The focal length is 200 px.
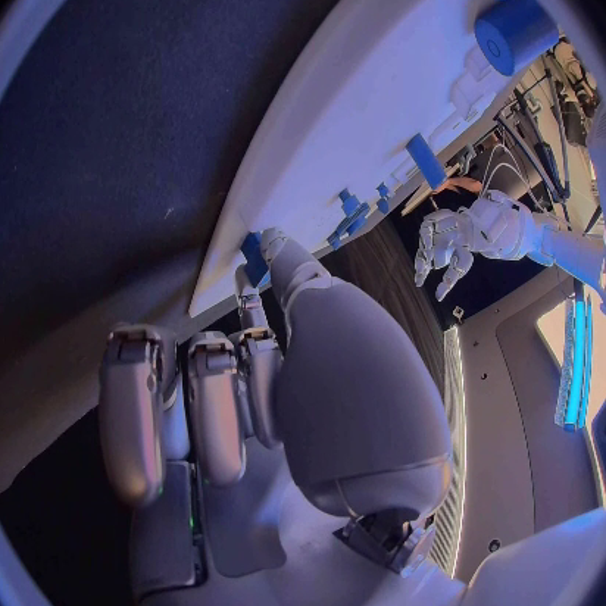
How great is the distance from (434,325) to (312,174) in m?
2.537

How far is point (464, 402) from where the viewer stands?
145.5cm

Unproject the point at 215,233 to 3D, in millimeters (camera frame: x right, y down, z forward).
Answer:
(-50, -33, 105)

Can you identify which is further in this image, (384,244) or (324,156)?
(384,244)

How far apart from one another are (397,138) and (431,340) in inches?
86.43

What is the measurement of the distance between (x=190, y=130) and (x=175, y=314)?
14.0cm

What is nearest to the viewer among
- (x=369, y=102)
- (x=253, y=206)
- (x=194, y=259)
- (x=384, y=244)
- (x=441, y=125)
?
(x=369, y=102)

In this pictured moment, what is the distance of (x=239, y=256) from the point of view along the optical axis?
14.7 cm

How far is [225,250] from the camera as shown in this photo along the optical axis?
4.86 inches

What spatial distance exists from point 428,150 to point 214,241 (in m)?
0.162

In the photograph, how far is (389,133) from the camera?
0.310 ft

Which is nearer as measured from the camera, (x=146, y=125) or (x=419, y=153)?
(x=146, y=125)

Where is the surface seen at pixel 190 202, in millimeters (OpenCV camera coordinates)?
(-50, -37, 76)

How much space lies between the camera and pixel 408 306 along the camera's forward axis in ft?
5.314

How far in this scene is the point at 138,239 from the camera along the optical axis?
2.60 inches

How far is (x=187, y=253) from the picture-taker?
0.103 meters

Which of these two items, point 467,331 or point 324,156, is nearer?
point 324,156

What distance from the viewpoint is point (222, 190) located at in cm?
8.6

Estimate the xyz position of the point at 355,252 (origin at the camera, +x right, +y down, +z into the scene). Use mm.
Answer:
(346, -270, 1274)

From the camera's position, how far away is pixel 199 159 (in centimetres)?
6.2

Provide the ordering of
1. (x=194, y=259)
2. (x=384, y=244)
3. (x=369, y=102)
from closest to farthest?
1. (x=369, y=102)
2. (x=194, y=259)
3. (x=384, y=244)

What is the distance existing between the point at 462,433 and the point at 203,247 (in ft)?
6.767
